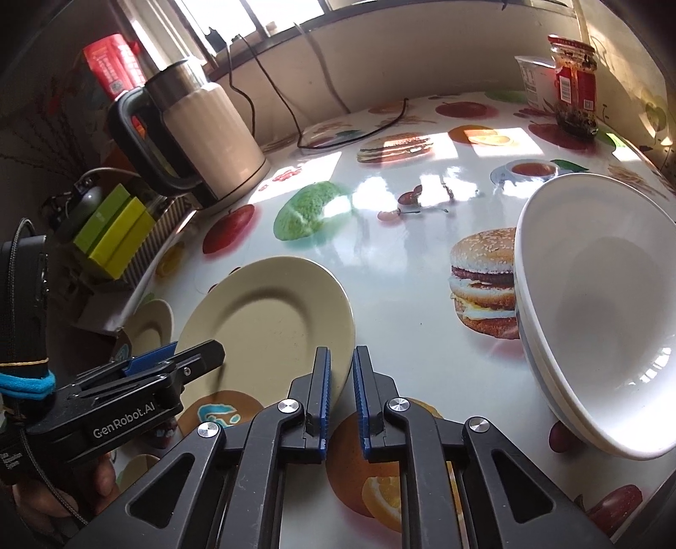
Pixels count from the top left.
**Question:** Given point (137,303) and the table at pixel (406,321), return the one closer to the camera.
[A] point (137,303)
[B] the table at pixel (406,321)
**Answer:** B

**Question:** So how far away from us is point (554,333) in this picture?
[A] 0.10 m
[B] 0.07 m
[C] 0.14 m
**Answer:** A

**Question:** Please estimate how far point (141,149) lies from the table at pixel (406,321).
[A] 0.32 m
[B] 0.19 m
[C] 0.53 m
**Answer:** A

